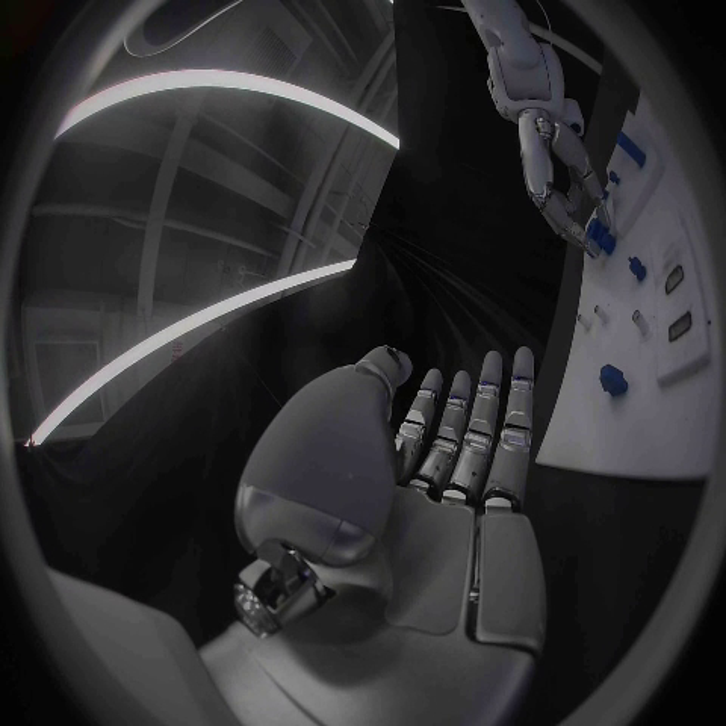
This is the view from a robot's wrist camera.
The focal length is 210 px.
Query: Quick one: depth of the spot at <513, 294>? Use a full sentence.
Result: The distance between the lens and the spot at <513, 294> is 110.5 centimeters.
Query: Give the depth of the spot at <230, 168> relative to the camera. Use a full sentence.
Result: The spot at <230, 168> has a depth from the camera of 131.9 centimeters.
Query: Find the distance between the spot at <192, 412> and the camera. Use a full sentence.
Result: The spot at <192, 412> is at a depth of 55.1 centimeters.
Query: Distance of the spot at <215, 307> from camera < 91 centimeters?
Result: No.
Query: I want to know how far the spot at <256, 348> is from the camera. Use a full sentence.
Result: Measured from the camera, the spot at <256, 348> is 80.9 centimeters away.
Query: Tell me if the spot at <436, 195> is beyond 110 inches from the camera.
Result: No.
